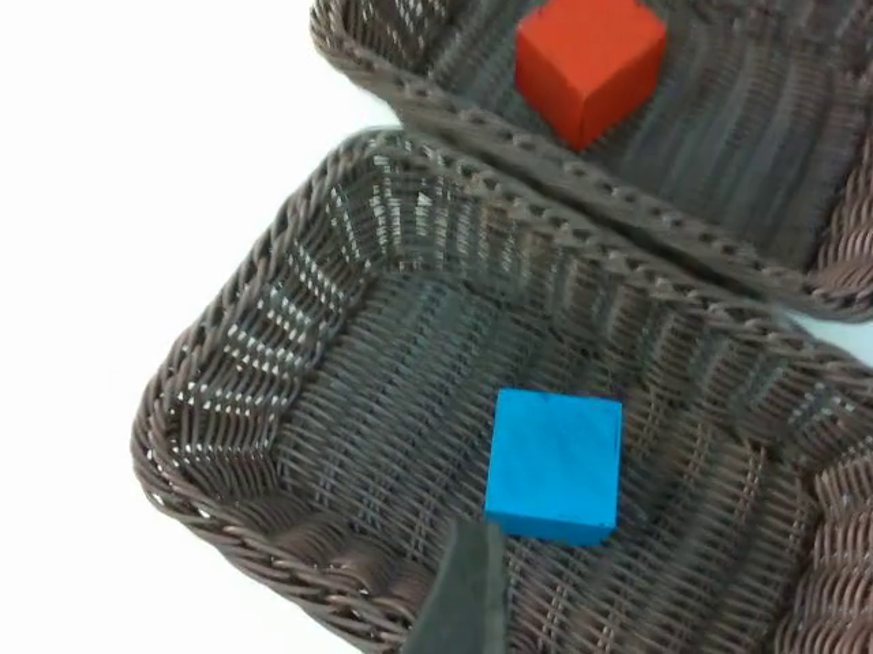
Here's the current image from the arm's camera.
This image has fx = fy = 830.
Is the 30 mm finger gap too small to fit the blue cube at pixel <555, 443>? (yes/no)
yes

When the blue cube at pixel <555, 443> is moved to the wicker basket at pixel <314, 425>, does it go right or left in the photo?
left

